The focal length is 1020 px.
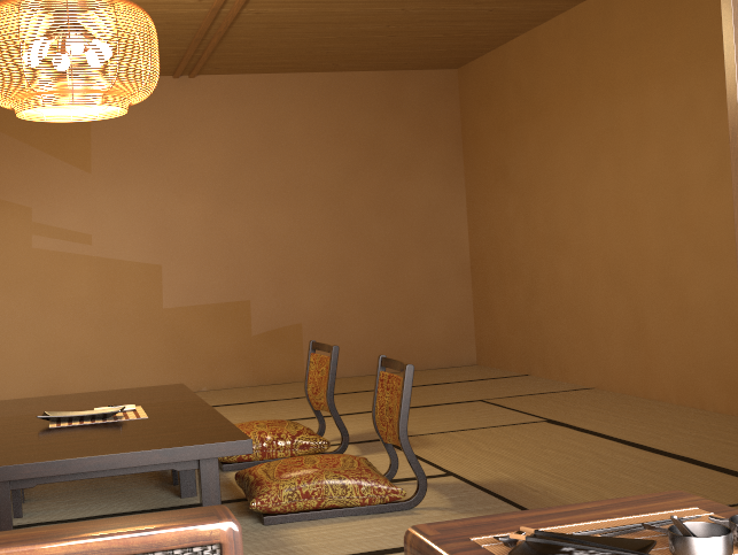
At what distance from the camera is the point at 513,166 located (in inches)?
306

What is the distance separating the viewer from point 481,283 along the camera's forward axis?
8.49 metres

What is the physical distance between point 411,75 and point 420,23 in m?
1.67

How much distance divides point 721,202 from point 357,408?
8.28 feet

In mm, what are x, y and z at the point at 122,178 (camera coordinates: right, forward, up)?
(-1922, 7825, 770)

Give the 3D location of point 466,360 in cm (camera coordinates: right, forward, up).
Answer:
(82, 867, -70)

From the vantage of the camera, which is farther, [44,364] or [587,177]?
[44,364]

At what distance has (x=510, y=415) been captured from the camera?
19.4 ft

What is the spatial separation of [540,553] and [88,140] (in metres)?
6.87

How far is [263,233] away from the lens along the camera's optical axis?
8159 millimetres

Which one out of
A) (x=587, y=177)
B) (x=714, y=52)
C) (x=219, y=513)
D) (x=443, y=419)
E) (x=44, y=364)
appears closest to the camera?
(x=219, y=513)

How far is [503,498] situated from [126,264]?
4667 mm

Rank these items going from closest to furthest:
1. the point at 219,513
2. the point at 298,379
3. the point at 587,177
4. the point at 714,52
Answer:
1. the point at 219,513
2. the point at 714,52
3. the point at 587,177
4. the point at 298,379

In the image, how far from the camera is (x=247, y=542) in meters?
3.49

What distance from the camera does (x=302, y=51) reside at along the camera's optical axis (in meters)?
7.42

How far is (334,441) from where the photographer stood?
17.6 ft

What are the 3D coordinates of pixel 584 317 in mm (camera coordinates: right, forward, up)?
(1434, 6903, -268)

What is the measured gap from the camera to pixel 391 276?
847 cm

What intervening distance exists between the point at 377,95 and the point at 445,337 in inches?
82.3

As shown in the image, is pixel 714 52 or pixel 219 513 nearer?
pixel 219 513

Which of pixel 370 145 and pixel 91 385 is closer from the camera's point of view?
pixel 91 385

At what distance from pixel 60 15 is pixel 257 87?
415 cm

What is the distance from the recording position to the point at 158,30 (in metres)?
6.44
